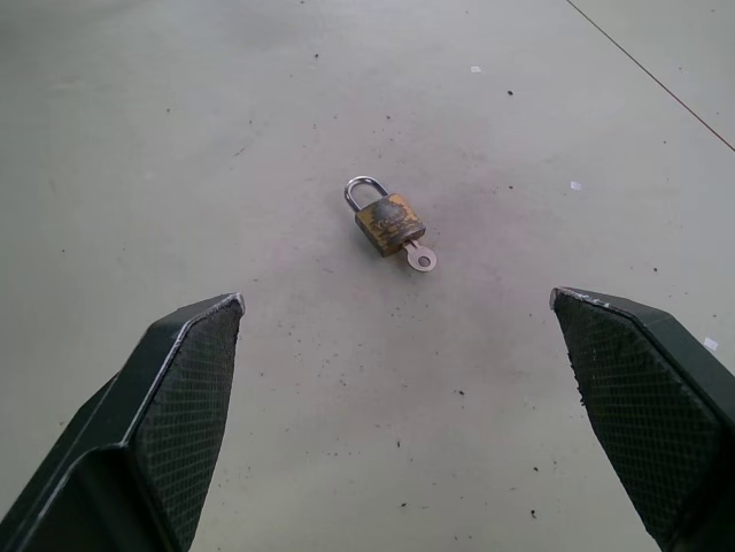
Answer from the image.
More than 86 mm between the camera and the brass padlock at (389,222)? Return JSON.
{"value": true}
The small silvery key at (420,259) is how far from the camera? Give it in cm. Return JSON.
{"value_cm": 20.1}
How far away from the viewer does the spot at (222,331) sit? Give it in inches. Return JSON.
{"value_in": 3.5}
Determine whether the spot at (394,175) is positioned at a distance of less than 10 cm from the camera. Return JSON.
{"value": false}
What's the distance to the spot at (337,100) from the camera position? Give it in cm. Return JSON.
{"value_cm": 24.7}
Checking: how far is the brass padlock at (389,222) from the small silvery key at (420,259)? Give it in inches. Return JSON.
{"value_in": 0.8}
